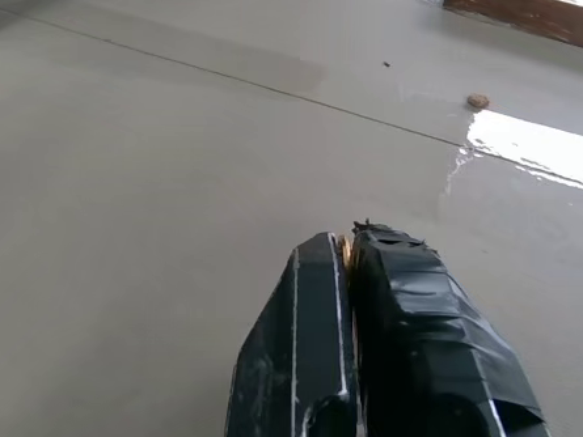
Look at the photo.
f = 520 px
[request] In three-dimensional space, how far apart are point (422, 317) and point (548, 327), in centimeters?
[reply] 7 centimeters
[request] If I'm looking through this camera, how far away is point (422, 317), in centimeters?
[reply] 7 centimeters
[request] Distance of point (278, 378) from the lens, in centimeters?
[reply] 6 centimeters
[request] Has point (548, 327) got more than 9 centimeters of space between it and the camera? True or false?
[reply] True
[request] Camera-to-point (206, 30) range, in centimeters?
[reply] 19 centimeters
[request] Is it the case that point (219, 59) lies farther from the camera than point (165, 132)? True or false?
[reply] True
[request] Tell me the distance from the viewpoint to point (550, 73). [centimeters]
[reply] 19 centimeters
